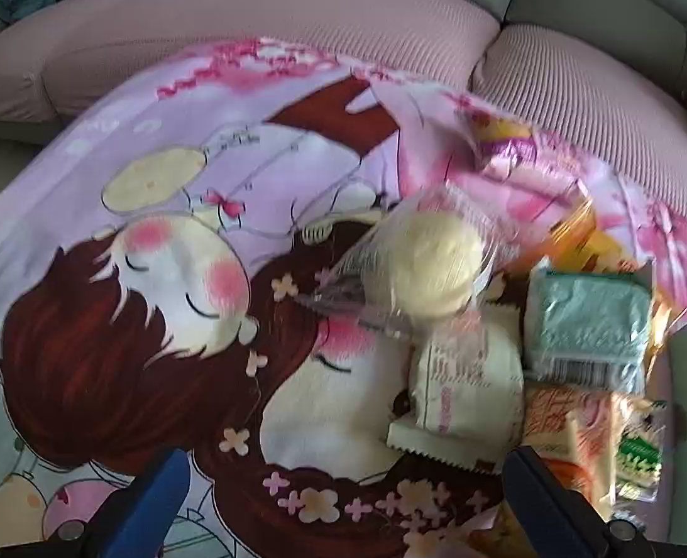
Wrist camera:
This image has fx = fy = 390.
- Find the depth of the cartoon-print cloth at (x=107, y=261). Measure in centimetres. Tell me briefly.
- 18.2 centimeters or so.
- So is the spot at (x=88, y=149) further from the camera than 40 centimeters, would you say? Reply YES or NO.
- NO
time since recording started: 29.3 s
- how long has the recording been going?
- it's been going for 29.3 seconds.
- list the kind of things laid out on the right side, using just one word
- packets
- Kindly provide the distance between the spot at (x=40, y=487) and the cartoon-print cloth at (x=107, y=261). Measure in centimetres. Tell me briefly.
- The distance is about 12.2 centimeters.
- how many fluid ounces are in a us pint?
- there are 16 fluid ounces in a us pint.
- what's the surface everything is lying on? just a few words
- a cartoon-print cloth
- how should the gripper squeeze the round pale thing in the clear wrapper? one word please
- gently
